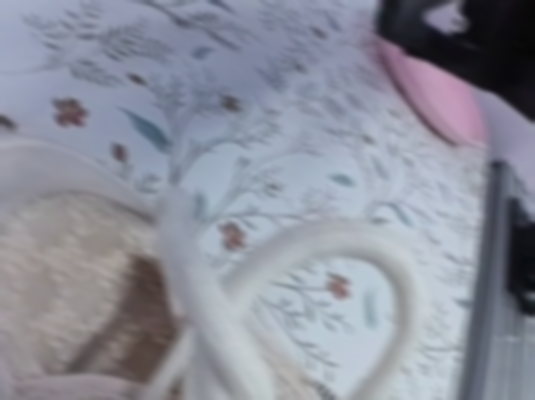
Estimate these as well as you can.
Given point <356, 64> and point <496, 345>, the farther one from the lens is point <356, 64>.
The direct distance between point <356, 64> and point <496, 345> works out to 289 mm.
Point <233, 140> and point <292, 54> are 130 mm apart.
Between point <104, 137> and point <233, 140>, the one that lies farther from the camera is point <233, 140>.
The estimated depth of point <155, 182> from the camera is 211 mm.
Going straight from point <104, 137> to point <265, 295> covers 105 mm.
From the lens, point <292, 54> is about 356 mm away.
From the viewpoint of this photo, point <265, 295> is 223 mm away.
